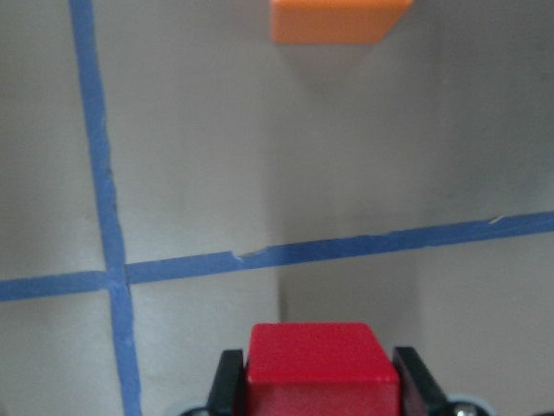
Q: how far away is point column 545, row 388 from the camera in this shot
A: About 21.9 cm
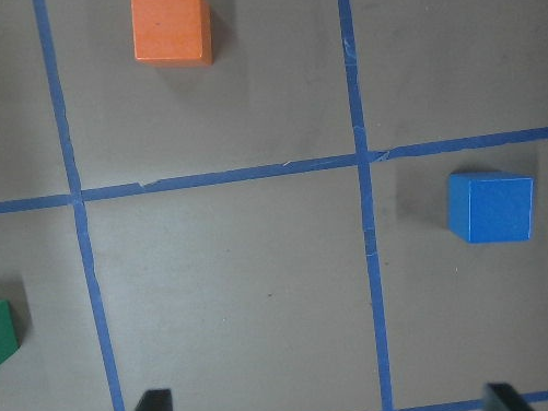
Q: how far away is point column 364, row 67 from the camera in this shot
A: About 41.6 cm
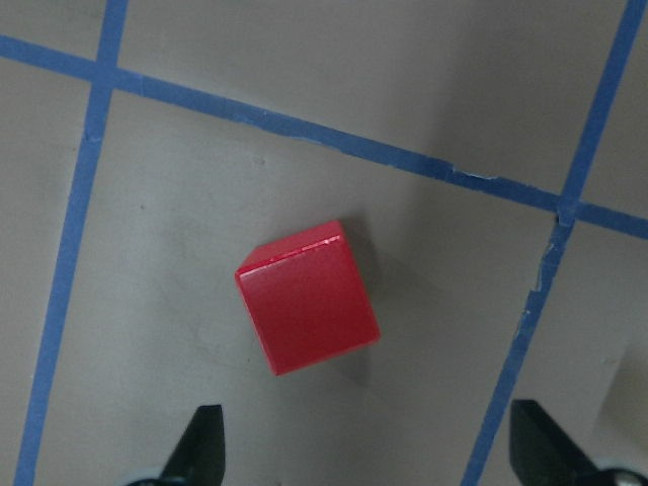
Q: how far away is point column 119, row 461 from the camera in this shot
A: About 26.2 cm
